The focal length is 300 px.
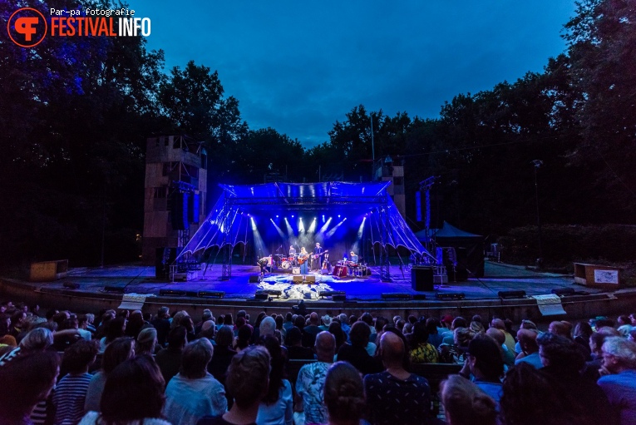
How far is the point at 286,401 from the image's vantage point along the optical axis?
216 centimetres

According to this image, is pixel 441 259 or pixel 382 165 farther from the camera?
pixel 382 165

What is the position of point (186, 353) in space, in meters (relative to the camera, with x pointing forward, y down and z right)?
(2.16, 1.01, -0.94)

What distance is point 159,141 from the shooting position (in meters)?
19.7

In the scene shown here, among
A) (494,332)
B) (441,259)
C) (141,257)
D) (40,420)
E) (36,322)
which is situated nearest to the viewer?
(40,420)

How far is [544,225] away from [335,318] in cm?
1938

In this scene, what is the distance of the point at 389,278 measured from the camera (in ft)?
43.7

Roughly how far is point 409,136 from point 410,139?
77 centimetres

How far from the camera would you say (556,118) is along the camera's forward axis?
83.3 ft

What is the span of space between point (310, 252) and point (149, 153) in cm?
1235

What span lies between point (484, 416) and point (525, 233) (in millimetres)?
21213

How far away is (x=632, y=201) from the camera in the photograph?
17.6 metres

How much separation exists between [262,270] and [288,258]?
314 cm

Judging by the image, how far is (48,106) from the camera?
1912 cm

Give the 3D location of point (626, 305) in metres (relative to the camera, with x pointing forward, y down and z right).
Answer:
(9.50, 2.92, 9.68)

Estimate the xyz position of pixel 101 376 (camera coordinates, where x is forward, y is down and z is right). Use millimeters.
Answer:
(2150, 1163, -1535)

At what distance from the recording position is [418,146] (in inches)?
1185

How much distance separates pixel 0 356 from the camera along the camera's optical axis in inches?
109

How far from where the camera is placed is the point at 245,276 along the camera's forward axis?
14766 mm

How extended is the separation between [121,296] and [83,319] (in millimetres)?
5344

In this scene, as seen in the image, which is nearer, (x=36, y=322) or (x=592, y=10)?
(x=36, y=322)

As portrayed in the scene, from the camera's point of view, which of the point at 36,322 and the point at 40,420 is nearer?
the point at 40,420

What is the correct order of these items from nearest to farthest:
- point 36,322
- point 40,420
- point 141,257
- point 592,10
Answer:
point 40,420 → point 36,322 → point 592,10 → point 141,257
